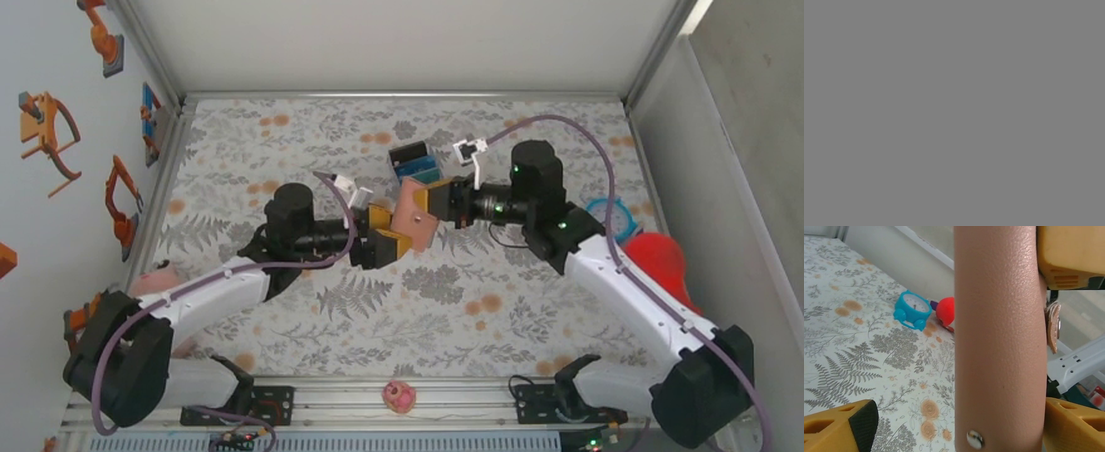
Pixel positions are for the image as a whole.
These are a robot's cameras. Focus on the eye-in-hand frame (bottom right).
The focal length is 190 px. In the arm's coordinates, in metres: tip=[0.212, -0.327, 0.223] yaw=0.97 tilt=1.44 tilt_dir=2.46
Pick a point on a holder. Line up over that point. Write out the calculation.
Holder: at (997, 339)
Where the gripper would land: (956, 408)
Gap right in the picture ≈ -0.016 m, ignoring height (the point only appears right of the landing spot because of the viewpoint)
Gap up in the picture ≈ -0.014 m, ignoring height (the point only appears above the landing spot because of the viewpoint)
Picture right, in the arm's axes = (cos(yaw), sin(yaw)) = (cos(0.97), sin(0.97)) = (0.565, 0.825)
Picture up, in the arm's axes = (-sin(yaw), cos(yaw)) = (-0.825, 0.565)
Move = gap right × picture right + gap up × picture up = -0.016 × (0.565, 0.825) + (-0.014) × (-0.825, 0.565) = (0.003, -0.021) m
Target = tip + move = (0.212, -0.327) + (0.003, -0.021) = (0.215, -0.348) m
Distance to move = √(0.003² + (-0.021)²) = 0.021 m
Lined up already (within 0.02 m)? 0.021 ≥ 0.02, so no
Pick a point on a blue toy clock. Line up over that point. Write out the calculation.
Blue toy clock: at (913, 309)
Where the gripper would land: (956, 408)
Gap right in the picture ≈ -0.024 m
Gap up in the picture ≈ 0.409 m
Picture right, in the arm's axes = (cos(yaw), sin(yaw)) = (cos(0.97), sin(0.97)) = (0.565, 0.825)
Picture up, in the arm's axes = (-sin(yaw), cos(yaw)) = (-0.825, 0.565)
Move = gap right × picture right + gap up × picture up = -0.024 × (0.565, 0.825) + 0.409 × (-0.825, 0.565) = (-0.351, 0.211) m
Target = tip + move = (0.212, -0.327) + (-0.351, 0.211) = (-0.139, -0.116) m
Distance to move = √((-0.351)² + 0.211²) = 0.410 m
Lined up already (within 0.02 m)? 0.410 ≥ 0.02, so no
